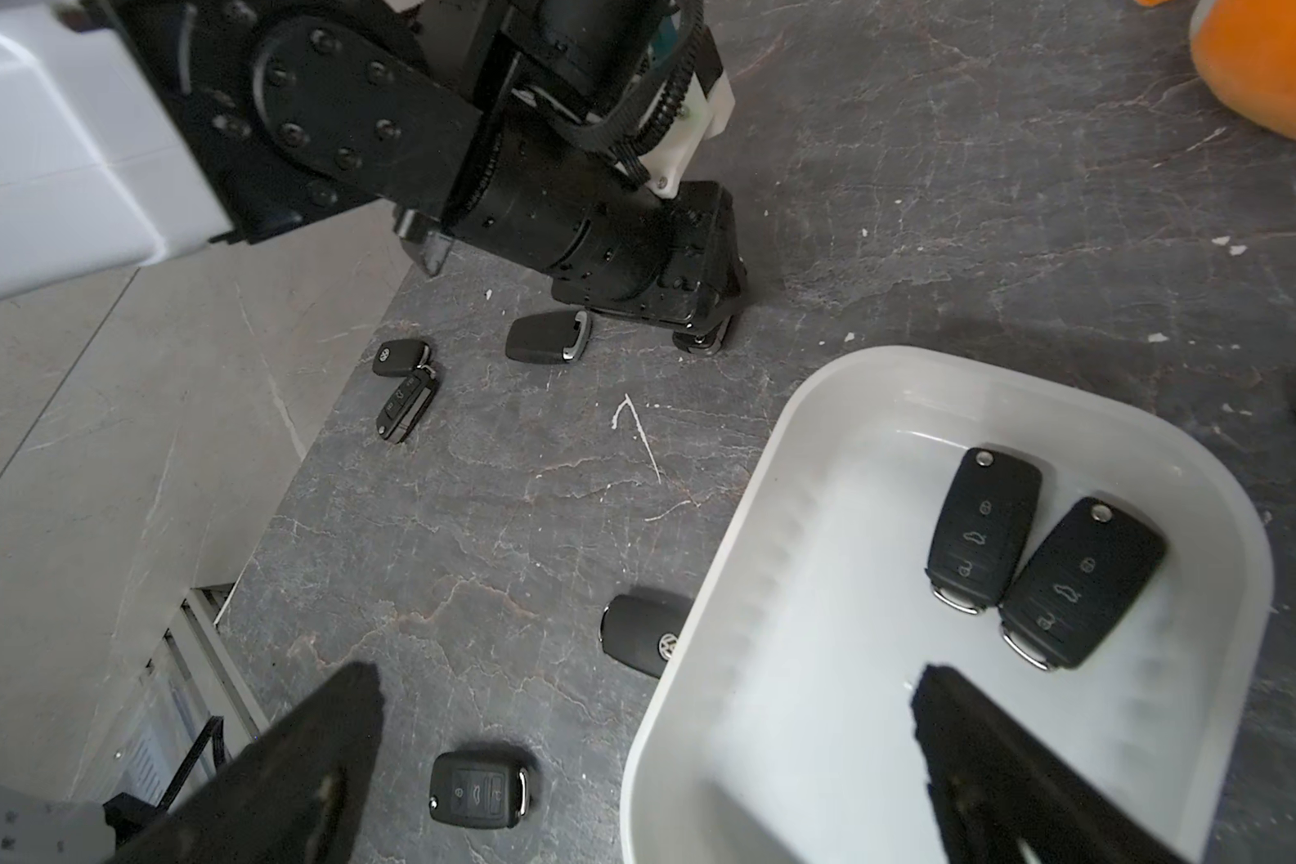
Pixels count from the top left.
**What's the depth to the black car key at x=1085, y=575 (cm)? Digits only.**
22.1

**Determine the length of the black car key at x=1085, y=575. [cm] Digits only.**
6.9

